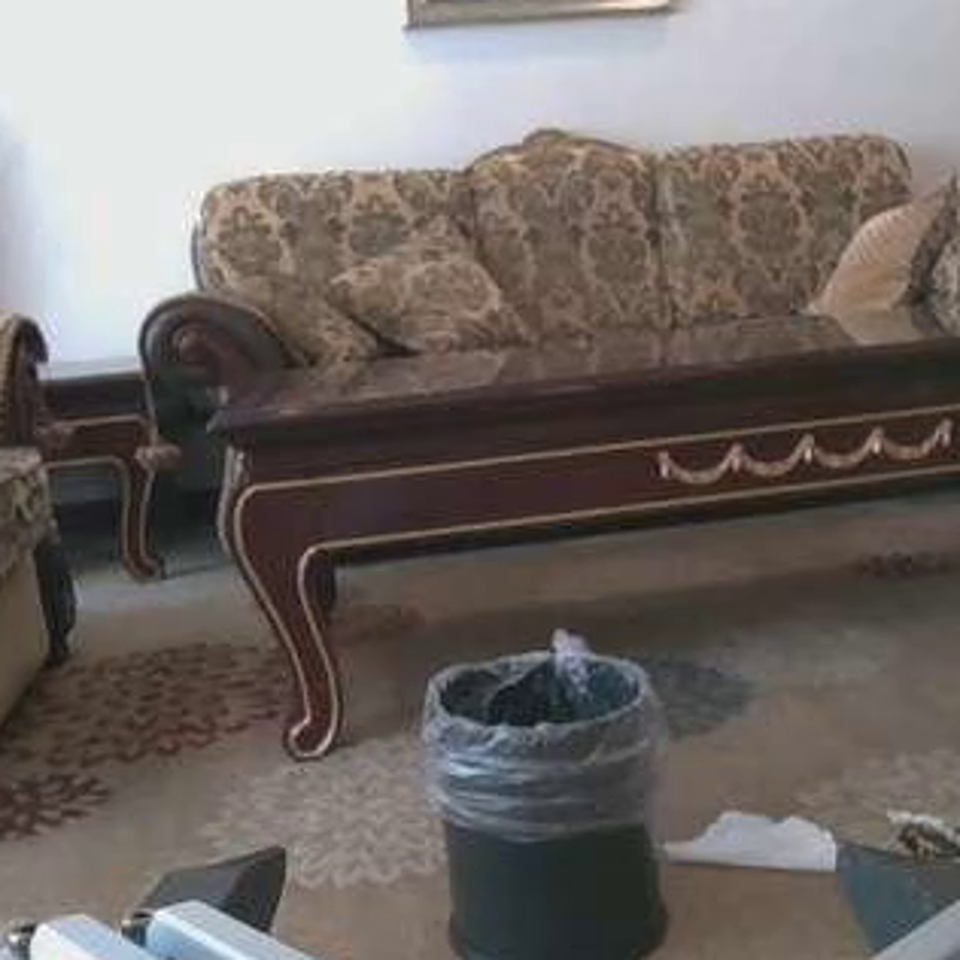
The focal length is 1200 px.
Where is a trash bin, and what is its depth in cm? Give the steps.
Position in the image: (542, 745)
Edge pixels: (435, 803), (648, 803)
Size in the image = 648 - 435 = 213 px
Physical size: about 20.0 cm
Distance = focal length * physical size / size in the image = 1200 * 20.0 / 213 = 112.7 cm
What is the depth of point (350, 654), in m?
2.193
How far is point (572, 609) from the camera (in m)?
2.353
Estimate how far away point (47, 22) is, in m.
3.282
